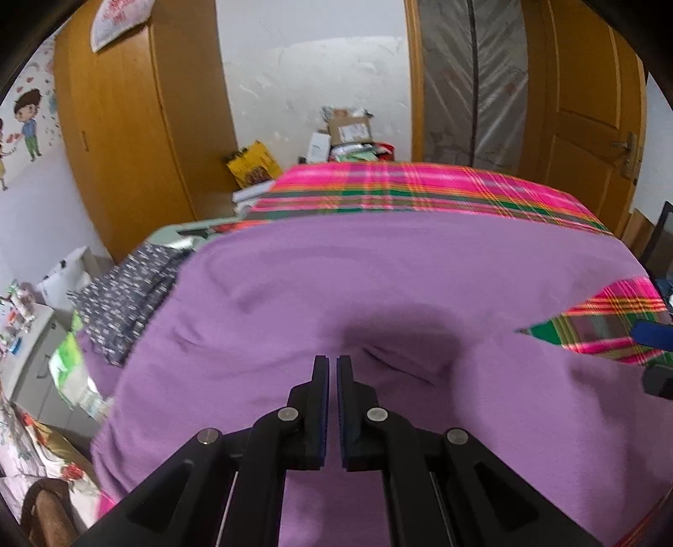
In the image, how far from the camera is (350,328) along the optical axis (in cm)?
19.3

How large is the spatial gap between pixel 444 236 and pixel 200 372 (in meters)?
0.29

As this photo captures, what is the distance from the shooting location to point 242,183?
1238mm

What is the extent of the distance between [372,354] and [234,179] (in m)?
1.40

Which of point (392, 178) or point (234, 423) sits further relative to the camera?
point (392, 178)

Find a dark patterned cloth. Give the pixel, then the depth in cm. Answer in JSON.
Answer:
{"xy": [126, 295], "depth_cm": 33.9}

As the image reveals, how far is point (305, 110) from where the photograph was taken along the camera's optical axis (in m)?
1.07

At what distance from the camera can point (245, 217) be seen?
364mm

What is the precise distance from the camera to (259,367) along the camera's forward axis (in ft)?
0.59

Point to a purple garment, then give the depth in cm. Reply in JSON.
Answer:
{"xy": [379, 286], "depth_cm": 22.5}

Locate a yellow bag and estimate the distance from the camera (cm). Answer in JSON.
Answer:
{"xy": [253, 164], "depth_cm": 115.2}

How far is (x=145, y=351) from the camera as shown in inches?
7.53

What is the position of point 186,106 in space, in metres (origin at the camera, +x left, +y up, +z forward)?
(0.611, 0.785, 0.725)

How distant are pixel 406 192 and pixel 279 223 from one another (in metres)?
0.22

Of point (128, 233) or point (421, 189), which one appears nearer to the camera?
point (421, 189)

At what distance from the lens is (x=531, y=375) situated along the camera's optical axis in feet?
0.48

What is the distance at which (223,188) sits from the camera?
3.772 feet

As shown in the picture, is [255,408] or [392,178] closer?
[255,408]

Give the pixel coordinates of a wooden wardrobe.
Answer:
[139, 126]

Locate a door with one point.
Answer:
[589, 105]

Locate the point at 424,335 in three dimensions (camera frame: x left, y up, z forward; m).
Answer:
(-0.067, -0.030, 0.180)

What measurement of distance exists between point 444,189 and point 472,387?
1.189ft
